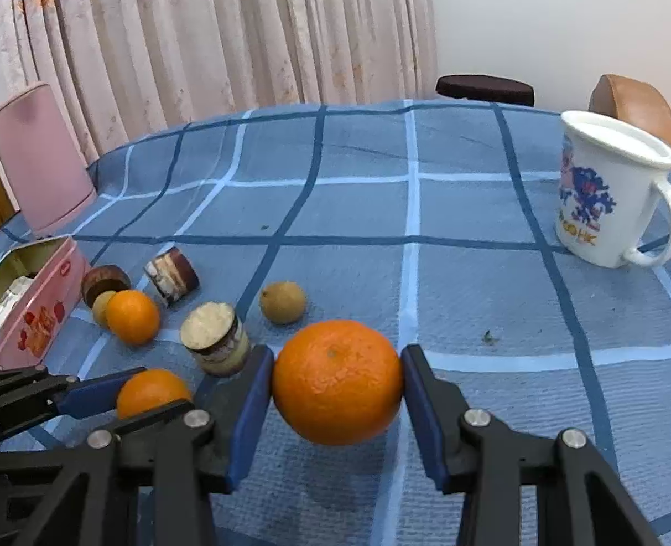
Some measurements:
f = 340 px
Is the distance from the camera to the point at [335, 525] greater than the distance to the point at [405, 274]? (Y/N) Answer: N
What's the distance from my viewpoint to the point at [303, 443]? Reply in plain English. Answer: The depth of the point at [303, 443] is 14.0 cm.
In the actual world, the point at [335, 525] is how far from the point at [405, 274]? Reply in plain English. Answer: As the crow flies, the point at [335, 525] to the point at [405, 274] is 15.2 cm.
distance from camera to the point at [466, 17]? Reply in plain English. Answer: Measured from the camera, the point at [466, 17] is 174.8 cm away.
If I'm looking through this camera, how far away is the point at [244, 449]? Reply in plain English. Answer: In this image, the depth of the point at [244, 449] is roughly 7.5 cm.
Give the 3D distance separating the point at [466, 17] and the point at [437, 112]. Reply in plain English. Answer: The distance from the point at [466, 17] to the point at [437, 112] is 228.9 cm.
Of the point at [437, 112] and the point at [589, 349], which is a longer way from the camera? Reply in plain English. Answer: From the camera's viewpoint, the farther of the point at [437, 112] and the point at [589, 349] is the point at [437, 112].
